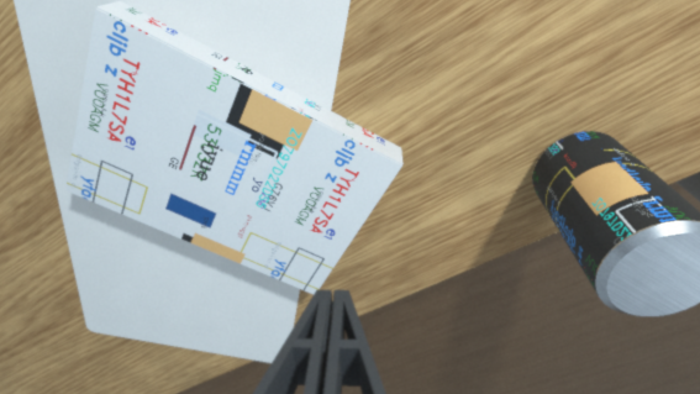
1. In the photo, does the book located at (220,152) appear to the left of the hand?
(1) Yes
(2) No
1
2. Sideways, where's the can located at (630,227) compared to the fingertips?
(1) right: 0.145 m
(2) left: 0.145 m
1
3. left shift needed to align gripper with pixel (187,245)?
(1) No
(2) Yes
2
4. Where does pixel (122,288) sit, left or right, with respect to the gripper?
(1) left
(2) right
1
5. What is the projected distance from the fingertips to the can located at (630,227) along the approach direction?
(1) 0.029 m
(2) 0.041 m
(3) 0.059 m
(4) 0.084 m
4
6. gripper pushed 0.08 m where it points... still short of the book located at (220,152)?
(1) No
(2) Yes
2
